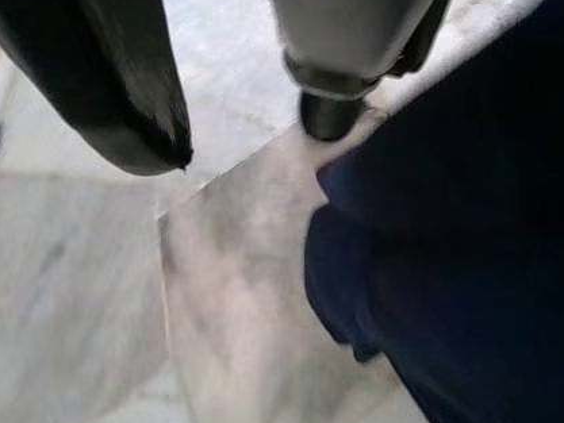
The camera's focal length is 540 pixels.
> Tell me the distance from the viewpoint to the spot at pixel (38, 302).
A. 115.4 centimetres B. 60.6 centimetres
B.
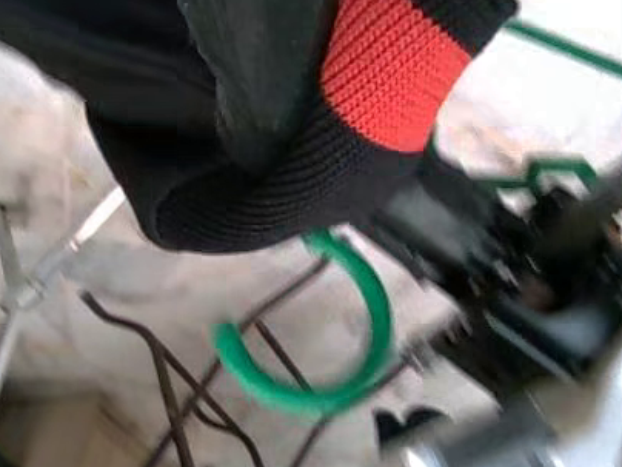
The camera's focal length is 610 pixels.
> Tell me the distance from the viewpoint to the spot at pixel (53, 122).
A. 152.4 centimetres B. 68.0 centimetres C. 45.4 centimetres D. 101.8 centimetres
D.
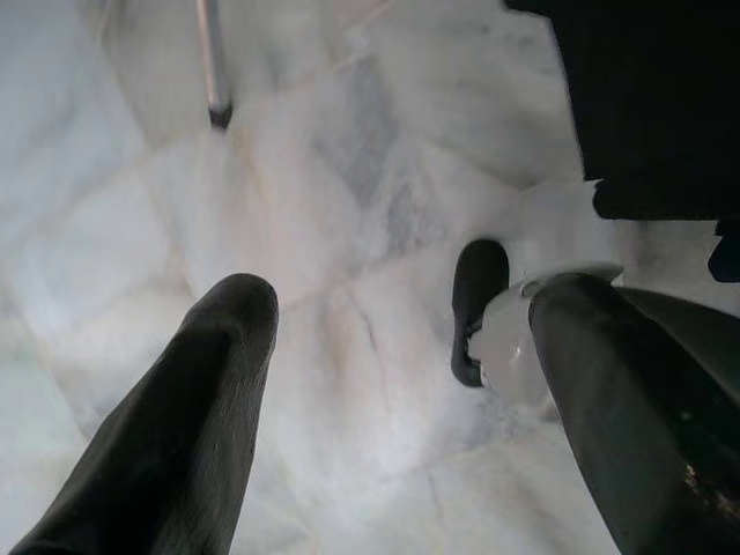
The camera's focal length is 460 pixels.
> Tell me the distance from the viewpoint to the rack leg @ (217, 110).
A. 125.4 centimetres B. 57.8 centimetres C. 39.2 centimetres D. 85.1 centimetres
B.
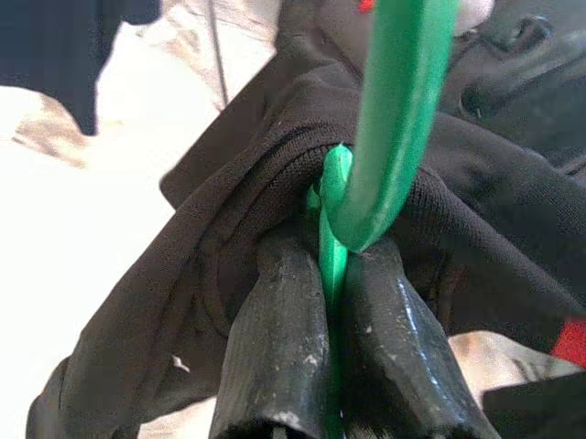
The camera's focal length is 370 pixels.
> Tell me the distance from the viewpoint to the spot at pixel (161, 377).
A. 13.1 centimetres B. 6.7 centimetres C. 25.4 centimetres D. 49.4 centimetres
A.
